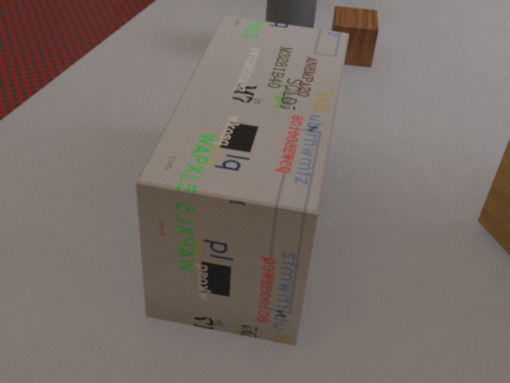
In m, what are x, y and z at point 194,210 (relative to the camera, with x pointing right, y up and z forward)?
(-0.020, -0.006, 0.218)

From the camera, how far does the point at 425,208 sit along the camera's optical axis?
1.058ft

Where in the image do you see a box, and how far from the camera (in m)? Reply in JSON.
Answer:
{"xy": [241, 181], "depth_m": 0.218}

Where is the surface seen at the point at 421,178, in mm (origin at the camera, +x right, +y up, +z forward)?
(88, 7, 341)

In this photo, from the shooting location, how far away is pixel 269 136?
0.783ft

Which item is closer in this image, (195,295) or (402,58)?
(195,295)

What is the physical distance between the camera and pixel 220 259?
0.758 feet

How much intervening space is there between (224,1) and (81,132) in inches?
7.46

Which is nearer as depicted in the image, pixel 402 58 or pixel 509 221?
pixel 509 221

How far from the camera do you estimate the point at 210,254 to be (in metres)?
0.230

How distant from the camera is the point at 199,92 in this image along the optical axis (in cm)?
25.8

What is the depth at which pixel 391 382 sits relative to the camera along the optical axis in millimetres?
245

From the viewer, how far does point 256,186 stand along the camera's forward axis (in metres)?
0.216

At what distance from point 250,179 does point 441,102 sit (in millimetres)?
221

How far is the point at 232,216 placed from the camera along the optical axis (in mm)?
216

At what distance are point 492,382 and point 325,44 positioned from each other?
0.159 m

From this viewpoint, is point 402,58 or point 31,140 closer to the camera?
point 31,140

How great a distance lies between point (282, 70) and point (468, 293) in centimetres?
12.6
